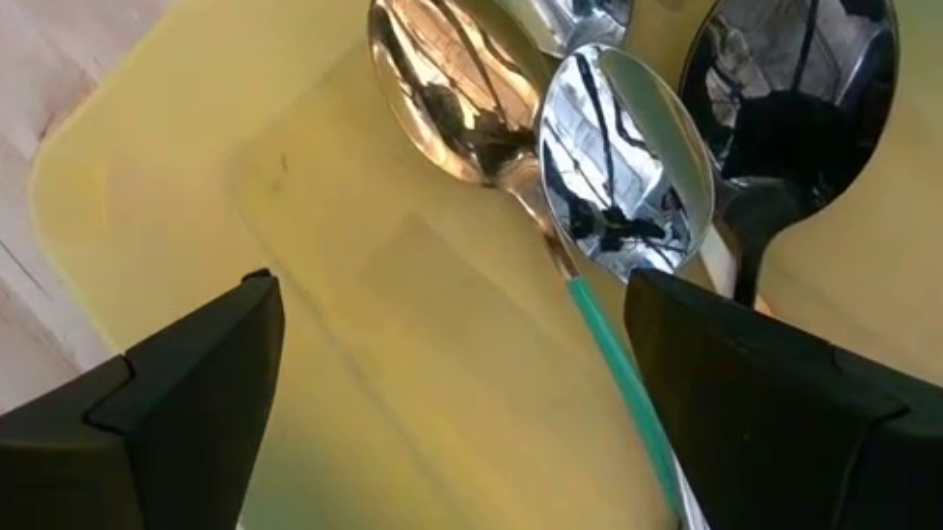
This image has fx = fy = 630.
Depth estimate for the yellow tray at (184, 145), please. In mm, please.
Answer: Roughly 212 millimeters
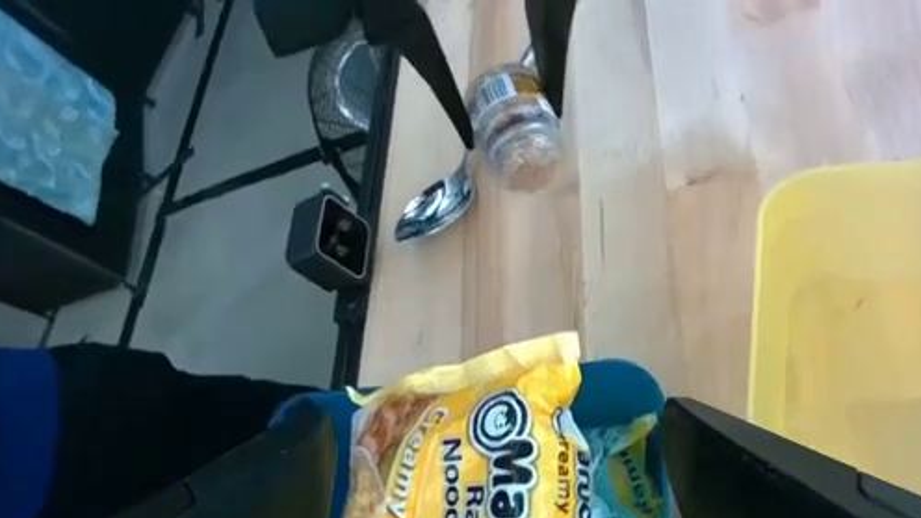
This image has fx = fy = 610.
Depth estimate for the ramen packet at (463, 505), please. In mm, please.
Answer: Roughly 195 millimeters
